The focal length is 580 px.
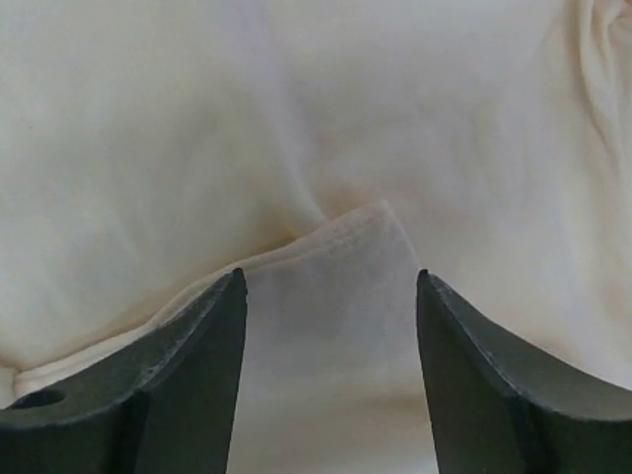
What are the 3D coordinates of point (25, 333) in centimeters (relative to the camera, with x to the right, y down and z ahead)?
(-7.2, 2.4, 14.7)

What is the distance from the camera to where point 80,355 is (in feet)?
0.502

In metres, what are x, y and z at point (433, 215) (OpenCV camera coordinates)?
(0.039, -0.007, 0.187)

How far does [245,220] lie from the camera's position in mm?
161

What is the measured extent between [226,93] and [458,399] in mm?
96

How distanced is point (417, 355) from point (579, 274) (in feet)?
0.252

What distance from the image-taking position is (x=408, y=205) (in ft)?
0.596

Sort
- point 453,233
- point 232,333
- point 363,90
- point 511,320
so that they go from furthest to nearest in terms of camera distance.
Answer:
point 511,320 → point 453,233 → point 363,90 → point 232,333

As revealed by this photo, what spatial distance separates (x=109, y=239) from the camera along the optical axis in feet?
0.486

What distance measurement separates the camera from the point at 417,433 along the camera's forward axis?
209mm

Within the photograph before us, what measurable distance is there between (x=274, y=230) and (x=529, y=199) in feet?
0.313

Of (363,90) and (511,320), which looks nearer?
(363,90)

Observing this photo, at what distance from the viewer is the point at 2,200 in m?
0.136

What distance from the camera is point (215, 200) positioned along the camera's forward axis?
0.513 ft

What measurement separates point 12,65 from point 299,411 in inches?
4.98

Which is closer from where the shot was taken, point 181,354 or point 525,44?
point 181,354

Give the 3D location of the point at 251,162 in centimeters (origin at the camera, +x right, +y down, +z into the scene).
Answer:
(-1.8, -2.0, 15.7)

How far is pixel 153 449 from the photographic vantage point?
0.076 meters

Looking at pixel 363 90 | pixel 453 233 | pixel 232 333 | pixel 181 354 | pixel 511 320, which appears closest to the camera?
pixel 181 354

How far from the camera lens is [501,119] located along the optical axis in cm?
18.7

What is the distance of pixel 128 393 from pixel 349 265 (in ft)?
0.352

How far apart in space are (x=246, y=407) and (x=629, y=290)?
16.7 cm

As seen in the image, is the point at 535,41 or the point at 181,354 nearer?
the point at 181,354
